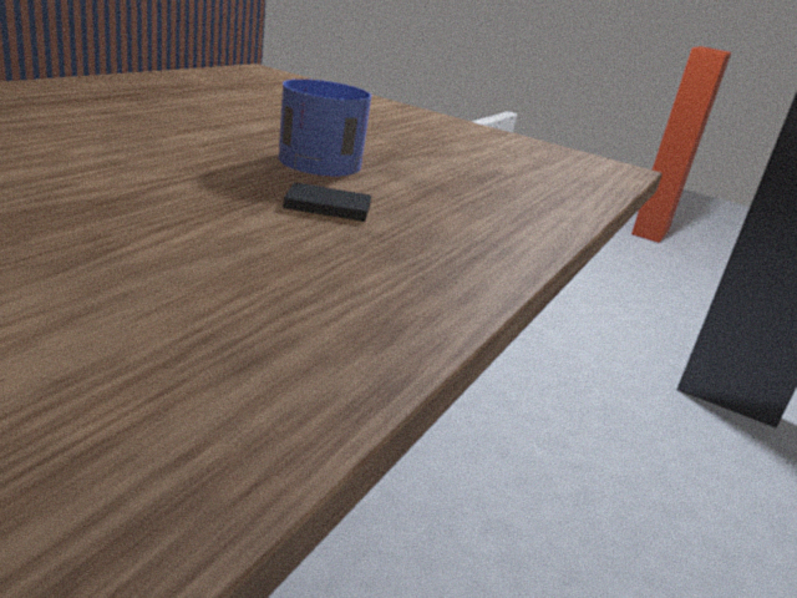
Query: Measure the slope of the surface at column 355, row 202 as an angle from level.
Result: Around 1°.
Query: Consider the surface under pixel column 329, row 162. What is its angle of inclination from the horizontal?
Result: Around 88°.
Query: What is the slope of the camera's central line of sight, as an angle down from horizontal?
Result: Around 26°.
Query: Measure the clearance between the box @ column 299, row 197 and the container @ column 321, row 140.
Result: Around 7 cm.
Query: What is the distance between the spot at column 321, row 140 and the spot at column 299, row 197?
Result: Around 11 cm.
